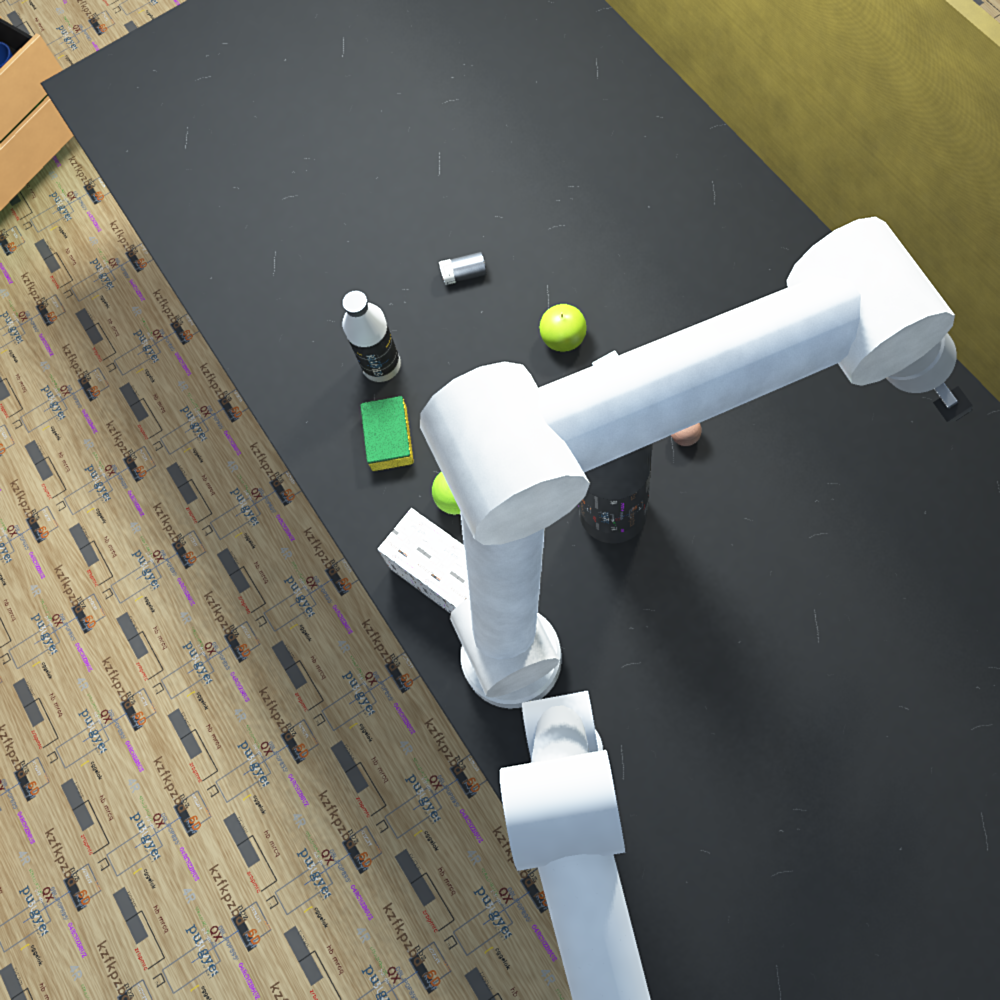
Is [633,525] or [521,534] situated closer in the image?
[521,534]

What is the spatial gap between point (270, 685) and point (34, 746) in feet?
1.66

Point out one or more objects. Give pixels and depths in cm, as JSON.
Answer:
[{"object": "bottle", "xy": [370, 338], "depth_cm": 139.0}, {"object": "box", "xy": [427, 560], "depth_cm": 131.1}]

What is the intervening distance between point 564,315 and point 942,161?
0.49 meters

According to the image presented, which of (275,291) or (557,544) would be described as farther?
(275,291)

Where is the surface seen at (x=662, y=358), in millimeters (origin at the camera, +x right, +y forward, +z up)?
(121, 806, 106)

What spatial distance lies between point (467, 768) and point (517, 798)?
1509 mm

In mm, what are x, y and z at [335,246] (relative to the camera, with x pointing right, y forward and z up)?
(-242, 1587, 372)

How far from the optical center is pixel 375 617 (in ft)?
7.41

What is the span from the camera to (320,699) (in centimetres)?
220.6

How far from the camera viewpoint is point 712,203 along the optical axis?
60.93 inches

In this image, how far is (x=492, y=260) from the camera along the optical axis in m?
1.55

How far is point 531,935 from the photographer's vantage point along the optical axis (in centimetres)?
200.4

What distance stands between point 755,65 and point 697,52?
0.456 feet

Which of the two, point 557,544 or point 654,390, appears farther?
point 557,544

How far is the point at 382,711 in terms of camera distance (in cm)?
218.4

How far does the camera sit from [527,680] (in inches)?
48.83

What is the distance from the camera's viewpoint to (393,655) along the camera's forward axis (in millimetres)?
2224
